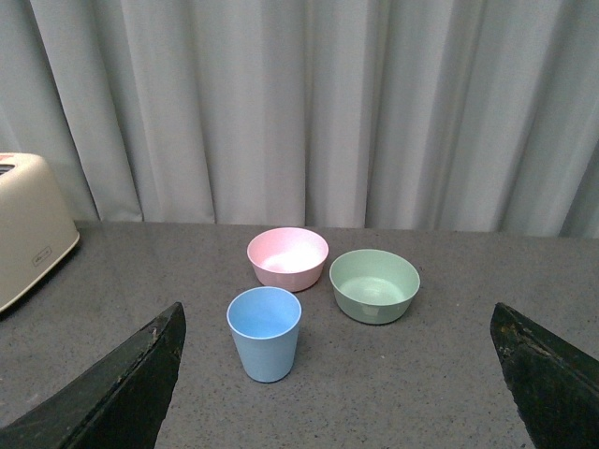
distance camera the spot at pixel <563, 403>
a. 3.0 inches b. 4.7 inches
a
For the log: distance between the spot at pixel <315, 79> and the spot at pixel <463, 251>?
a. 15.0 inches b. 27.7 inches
a
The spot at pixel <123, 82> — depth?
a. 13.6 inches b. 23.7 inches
b
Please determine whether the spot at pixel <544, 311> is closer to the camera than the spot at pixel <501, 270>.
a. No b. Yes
b
